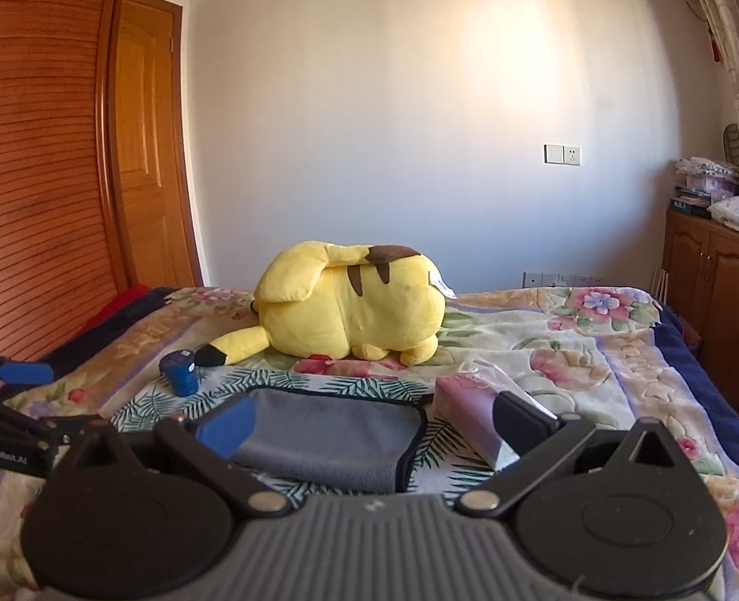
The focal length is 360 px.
Query: Farther one, the surface at <128, 264> or the surface at <218, 96>? Reply in plain English.
Result: It's the surface at <218, 96>.
Query: Farther one, the surface at <499, 343> or the surface at <632, 380>? Reply in plain English.
Result: It's the surface at <499, 343>.
Query: Farther one, the surface at <547, 451> or the surface at <465, 16>? Reply in plain English.
Result: It's the surface at <465, 16>.
Query: the depth at the surface at <441, 151>? Reply in plain English.
Result: Looks like 1489 millimetres.
Query: Not the pixel distance, the real one: how far is the surface at <465, 16> from the surface at <128, 264>? Reply in plain English.
Result: Close to 1673 millimetres.
Query: what's the real distance the surface at <547, 451> to the surface at <441, 151>
Reply in plain English.
Result: Close to 1606 millimetres.
Query: Distance from the surface at <499, 343> to the surface at <632, 380>? Reply in plain English.
Result: Roughly 298 millimetres.
